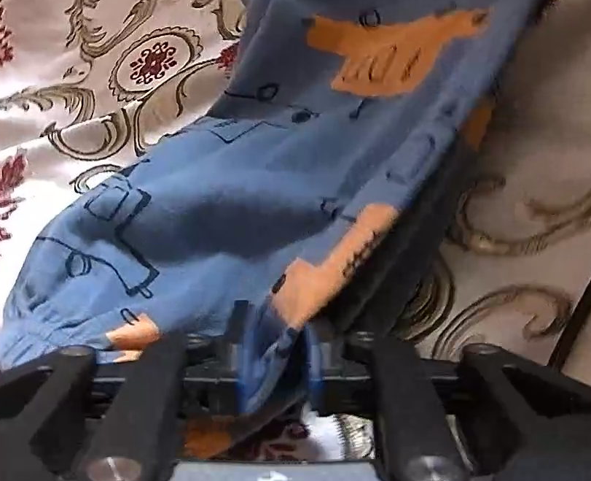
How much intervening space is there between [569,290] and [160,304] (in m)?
0.13

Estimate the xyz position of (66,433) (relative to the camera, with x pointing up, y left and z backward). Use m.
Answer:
(-0.030, 0.034, -0.074)

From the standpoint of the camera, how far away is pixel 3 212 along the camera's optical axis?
11.92 inches

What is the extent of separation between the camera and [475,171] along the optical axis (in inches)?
7.18

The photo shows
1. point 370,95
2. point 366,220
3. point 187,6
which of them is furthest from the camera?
point 187,6

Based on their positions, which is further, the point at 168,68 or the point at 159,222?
the point at 168,68

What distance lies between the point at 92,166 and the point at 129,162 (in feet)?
0.09

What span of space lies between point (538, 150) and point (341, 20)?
0.351 ft

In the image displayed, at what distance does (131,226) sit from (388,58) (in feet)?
0.40

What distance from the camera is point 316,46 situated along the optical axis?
0.23m

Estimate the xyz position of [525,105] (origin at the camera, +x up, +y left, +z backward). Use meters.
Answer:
(0.047, -0.083, -0.178)

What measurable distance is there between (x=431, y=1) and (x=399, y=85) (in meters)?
0.04

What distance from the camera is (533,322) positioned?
5.90 inches

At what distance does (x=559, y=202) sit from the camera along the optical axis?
0.16m

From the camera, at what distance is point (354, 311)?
0.16m

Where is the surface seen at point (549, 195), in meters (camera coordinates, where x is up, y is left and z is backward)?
(0.013, -0.085, -0.166)

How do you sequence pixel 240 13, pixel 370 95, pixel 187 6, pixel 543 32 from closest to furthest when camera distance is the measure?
pixel 543 32, pixel 370 95, pixel 240 13, pixel 187 6

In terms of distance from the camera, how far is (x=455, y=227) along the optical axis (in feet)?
0.59

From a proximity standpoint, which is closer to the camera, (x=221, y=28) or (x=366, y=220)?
(x=366, y=220)

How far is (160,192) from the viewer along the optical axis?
18.2 cm

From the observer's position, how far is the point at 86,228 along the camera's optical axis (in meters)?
0.18

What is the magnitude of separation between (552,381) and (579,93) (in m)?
0.13

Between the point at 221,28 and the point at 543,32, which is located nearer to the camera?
the point at 543,32
